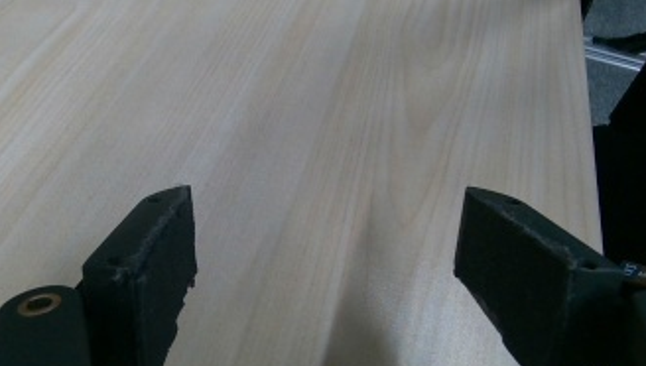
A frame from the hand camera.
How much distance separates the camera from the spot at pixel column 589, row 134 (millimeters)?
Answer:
about 183 mm
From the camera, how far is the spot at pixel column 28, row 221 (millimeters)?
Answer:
about 131 mm
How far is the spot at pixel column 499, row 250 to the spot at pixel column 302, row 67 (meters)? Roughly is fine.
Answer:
about 0.12 m
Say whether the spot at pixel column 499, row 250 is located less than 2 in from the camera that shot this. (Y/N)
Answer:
N
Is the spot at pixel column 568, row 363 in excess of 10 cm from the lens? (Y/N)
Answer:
N
